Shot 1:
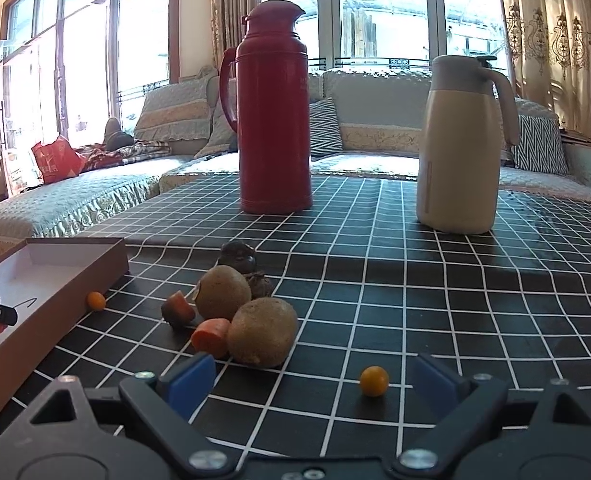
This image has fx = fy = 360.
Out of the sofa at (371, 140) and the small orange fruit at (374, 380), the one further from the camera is the sofa.
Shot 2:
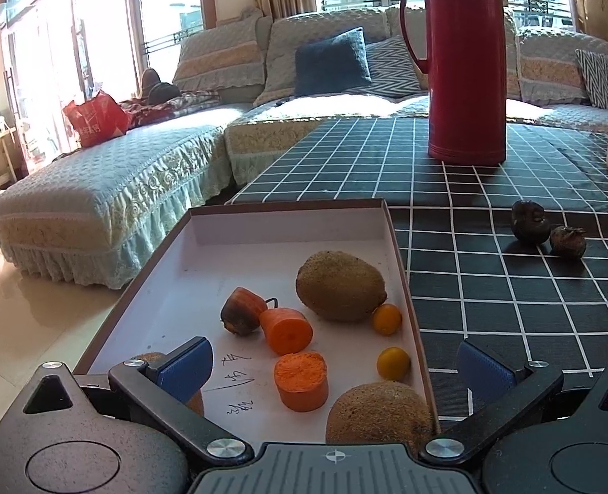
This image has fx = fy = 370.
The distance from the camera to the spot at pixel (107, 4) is 2.48 m.
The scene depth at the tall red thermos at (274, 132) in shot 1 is 0.58 m.
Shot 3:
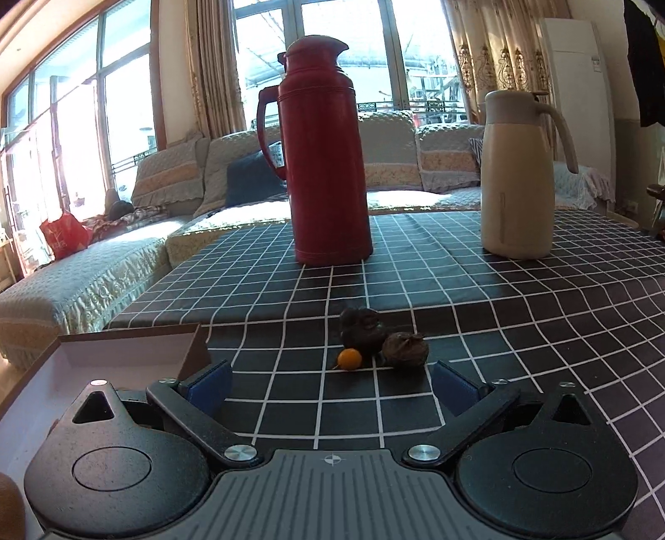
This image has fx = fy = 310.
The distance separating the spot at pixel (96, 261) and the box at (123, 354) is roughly 1.13 m.
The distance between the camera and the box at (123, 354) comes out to 0.28 m.
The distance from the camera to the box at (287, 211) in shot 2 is 0.38 m.
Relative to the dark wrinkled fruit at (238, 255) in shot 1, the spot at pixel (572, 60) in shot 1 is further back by 1.25 m.
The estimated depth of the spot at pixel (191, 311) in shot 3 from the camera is 0.38 m.
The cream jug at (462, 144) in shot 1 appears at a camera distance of 0.45 m.
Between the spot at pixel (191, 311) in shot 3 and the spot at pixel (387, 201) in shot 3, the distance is 1.17 m.
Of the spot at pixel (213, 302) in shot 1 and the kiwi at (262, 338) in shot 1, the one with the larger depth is the spot at pixel (213, 302) in shot 1.
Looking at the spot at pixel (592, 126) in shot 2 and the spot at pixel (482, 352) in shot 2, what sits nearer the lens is the spot at pixel (482, 352) in shot 2.
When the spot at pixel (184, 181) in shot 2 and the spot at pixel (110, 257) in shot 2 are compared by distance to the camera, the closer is the spot at pixel (110, 257) in shot 2.
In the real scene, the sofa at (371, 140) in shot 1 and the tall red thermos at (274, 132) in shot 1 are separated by 1.43 m, point to point.
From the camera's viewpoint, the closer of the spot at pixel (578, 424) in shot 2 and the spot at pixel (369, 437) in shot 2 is the spot at pixel (578, 424) in shot 2.
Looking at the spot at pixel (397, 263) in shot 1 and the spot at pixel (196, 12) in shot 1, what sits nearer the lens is the spot at pixel (397, 263) in shot 1.
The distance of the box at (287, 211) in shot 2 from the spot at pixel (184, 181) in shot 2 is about 1.15 m.
